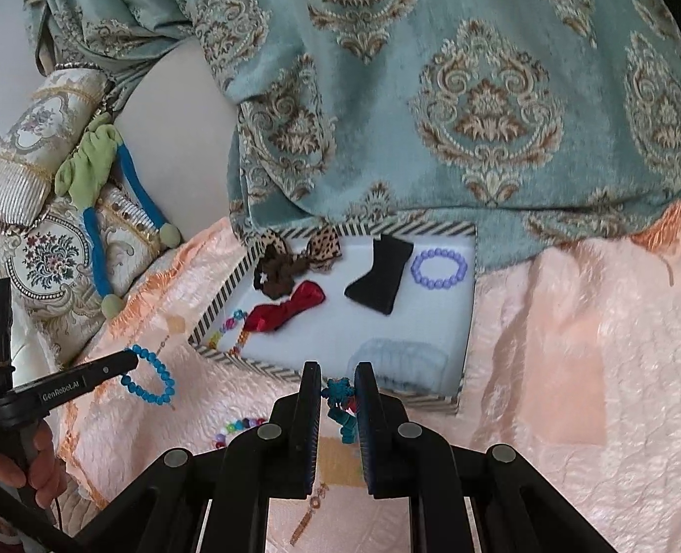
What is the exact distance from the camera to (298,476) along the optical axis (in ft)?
0.209

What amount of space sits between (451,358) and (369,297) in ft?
0.372

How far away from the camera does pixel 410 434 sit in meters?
0.074

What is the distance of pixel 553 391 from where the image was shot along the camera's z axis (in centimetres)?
20.2

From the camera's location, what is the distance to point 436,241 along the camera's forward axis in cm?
38.0

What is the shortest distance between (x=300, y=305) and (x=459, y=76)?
372 mm

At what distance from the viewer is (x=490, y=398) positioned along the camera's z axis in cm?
22.1

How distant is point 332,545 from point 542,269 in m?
0.327

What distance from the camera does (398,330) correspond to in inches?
12.27

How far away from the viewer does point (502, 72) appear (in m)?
0.290

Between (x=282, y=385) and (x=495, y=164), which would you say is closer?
(x=282, y=385)

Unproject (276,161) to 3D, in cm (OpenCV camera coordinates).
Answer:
(-10.3, -18.8, 46.6)

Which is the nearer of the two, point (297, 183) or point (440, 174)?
point (440, 174)

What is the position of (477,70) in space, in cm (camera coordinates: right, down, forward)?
(18.3, -27.7, 30.8)

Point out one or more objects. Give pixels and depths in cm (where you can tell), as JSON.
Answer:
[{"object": "black pouch", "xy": [381, 278], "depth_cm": 33.7}, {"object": "hanging teal curtain", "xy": [477, 93], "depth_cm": 32.1}, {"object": "peach bedspread", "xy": [576, 364], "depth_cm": 21.0}, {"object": "striped tray", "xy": [470, 300]}]

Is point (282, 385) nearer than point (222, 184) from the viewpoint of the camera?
Yes

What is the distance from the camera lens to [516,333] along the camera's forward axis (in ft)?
0.794

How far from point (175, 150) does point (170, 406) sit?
60.1 cm
